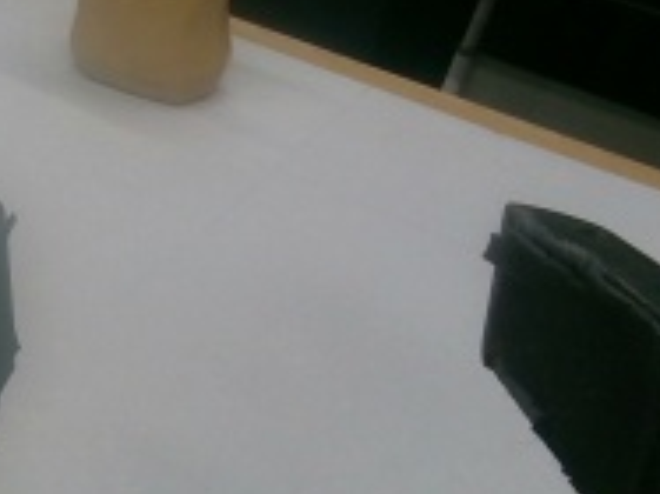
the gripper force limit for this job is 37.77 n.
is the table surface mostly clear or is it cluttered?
the table surface is mostly clear.
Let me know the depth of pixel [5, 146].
From where the picture was taken, pixel [5, 146] is about 305 millimeters away.
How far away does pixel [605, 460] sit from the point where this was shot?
The estimated depth of pixel [605, 460] from the camera is 86 millimeters.
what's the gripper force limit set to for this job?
the gripper force limit is 37.77 n.
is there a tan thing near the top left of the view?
yes, there's a tan object near the top left.
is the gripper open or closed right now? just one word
open
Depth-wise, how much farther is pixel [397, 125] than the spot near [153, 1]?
The additional distance from the camera to pixel [397, 125], beyond the spot near [153, 1], is 91 millimeters.
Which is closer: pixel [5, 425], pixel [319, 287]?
Comparing pixel [5, 425] and pixel [319, 287], the smaller distance from the camera belongs to pixel [5, 425].
